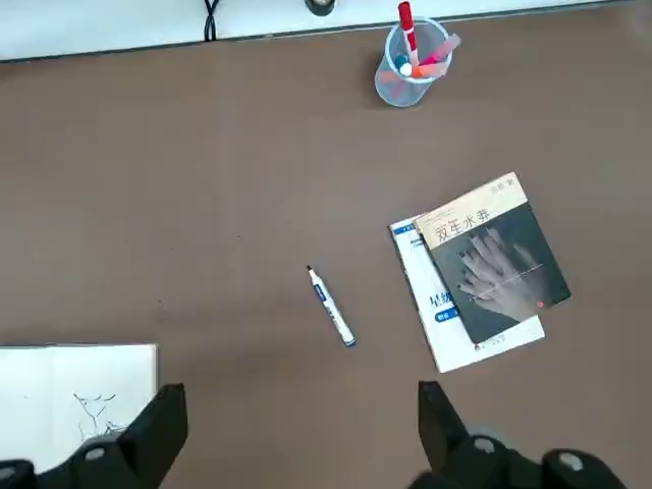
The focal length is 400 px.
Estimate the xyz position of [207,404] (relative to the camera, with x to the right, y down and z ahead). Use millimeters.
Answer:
(-182, 241, 597)

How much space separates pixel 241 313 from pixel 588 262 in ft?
1.799

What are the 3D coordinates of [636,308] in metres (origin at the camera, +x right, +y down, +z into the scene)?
(0.489, 0.098, 0.619)

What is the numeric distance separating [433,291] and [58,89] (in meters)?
0.654

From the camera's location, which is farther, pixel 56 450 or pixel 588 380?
pixel 588 380

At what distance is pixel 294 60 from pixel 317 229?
267 mm

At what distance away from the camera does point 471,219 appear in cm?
58.9

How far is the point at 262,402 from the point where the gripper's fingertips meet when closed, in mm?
489

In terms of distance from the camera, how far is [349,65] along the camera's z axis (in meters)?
0.616

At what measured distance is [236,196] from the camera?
0.605 meters

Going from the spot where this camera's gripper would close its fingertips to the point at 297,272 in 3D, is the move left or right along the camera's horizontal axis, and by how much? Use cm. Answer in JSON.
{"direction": "left", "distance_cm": 3.6}

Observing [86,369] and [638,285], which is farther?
[638,285]

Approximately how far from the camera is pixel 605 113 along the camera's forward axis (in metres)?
0.625

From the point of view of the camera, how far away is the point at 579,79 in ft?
2.051

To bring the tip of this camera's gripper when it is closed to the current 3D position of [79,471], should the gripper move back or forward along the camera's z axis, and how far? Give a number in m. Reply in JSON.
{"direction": "back", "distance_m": 0.065}

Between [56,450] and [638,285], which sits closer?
[56,450]

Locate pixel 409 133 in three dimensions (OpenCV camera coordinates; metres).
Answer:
(0.128, -0.176, 0.616)

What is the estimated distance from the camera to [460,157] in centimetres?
61.7

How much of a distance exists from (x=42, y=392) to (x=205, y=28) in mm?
603

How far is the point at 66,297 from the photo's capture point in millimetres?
594

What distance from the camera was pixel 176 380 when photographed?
1.956 ft

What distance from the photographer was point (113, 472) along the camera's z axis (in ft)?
0.294

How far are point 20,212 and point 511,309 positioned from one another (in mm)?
760

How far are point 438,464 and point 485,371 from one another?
0.561m

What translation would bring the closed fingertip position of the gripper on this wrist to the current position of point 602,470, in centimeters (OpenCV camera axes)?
(6.9, -0.6, -7.0)
